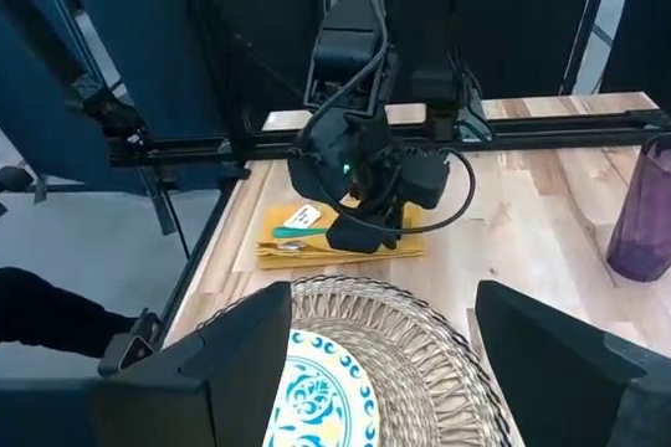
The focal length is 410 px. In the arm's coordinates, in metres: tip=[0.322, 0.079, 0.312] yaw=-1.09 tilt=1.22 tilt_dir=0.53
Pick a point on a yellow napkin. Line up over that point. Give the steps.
Yellow napkin: pixel (316, 253)
Where the gripper would land: below the image
Error right in the image ≈ -0.088 m
Error up in the image ≈ 0.319 m
Image right, in the arm's axes = (cos(yaw), sin(yaw)) = (cos(-1.09), sin(-1.09)) = (0.462, -0.887)
Image up, in the arm's axes = (-sin(yaw), cos(yaw)) = (0.887, 0.462)
Move = error right · image right + error up · image up = -0.088 · (0.462, -0.887) + 0.319 · (0.887, 0.462) = (0.242, 0.225) m
Goal = tip + move = (0.322, 0.079) + (0.242, 0.225) = (0.564, 0.304) m
Distance to move = √(0.242² + 0.225²) = 0.330 m
Lined up before the move (within 0.02 m)? 0.330 ≥ 0.02, so no
